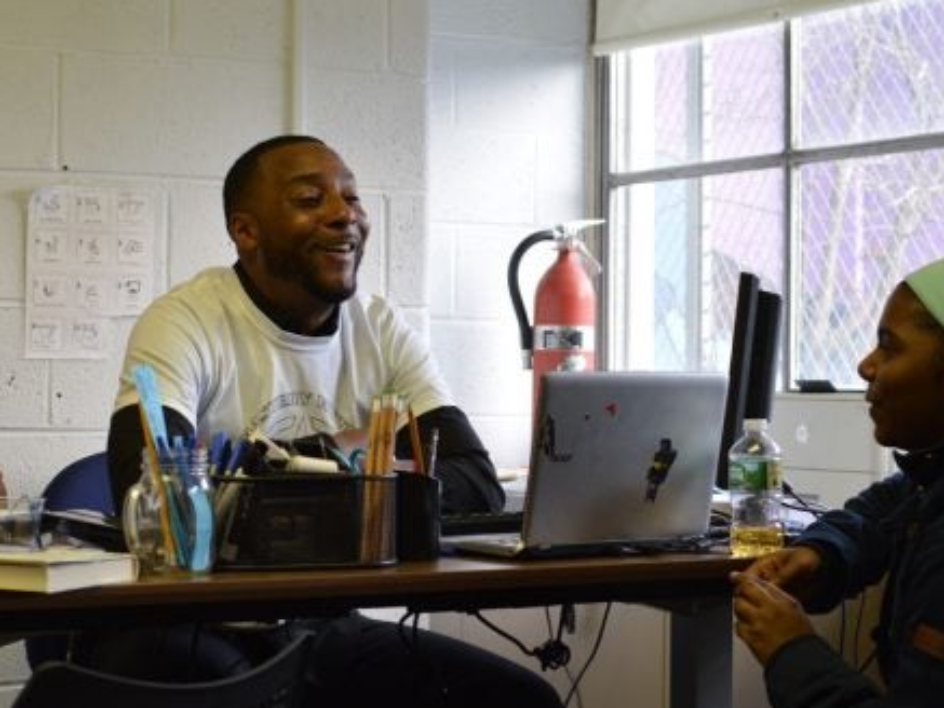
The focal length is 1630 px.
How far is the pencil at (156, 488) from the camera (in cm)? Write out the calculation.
Edges: (156, 405), (172, 571)
Real size parallel to the image plane ≈ 18.6 cm
Size in the image = √((172 - 156)² + (571 - 405)²) = 167 px
Depth = focal length · real size / size in the image = 1630 · 18.6 / 167 = 181.5 cm
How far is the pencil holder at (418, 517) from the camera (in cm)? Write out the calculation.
Edges: (418, 472), (418, 562)
Real size parallel to the image plane ≈ 10.8 cm
Size in the image = 562 - 472 = 90 px
Depth = focal length · real size / size in the image = 1630 · 10.8 / 90 = 195.6 cm
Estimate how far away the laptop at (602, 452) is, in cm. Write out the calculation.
Edges: (445, 535), (706, 535)
Real size parallel to the image plane ≈ 32.3 cm
Size in the image = 706 - 445 = 261 px
Depth = focal length · real size / size in the image = 1630 · 32.3 / 261 = 201.7 cm
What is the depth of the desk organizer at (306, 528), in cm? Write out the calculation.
Edges: (217, 523), (396, 520)
Real size parallel to the image plane ≈ 20.4 cm
Size in the image = √((396 - 217)² + (523 - 520)²) = 179 px
Depth = focal length · real size / size in the image = 1630 · 20.4 / 179 = 185.8 cm
